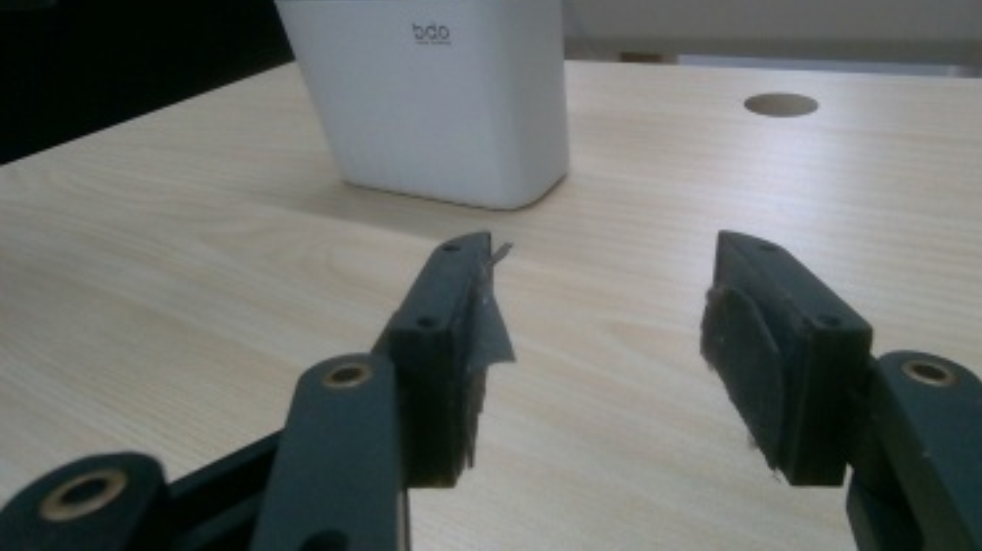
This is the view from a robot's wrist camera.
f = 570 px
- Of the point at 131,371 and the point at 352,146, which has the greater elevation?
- the point at 352,146
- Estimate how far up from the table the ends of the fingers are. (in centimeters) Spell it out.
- eight centimetres
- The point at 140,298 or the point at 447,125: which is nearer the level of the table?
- the point at 140,298
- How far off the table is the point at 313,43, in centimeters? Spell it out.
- nine centimetres
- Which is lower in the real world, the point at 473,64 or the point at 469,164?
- the point at 469,164
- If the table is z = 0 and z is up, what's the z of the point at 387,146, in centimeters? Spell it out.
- three centimetres
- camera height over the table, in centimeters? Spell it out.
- fifteen centimetres
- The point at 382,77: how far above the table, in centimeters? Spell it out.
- seven centimetres
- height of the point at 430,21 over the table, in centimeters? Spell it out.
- ten centimetres
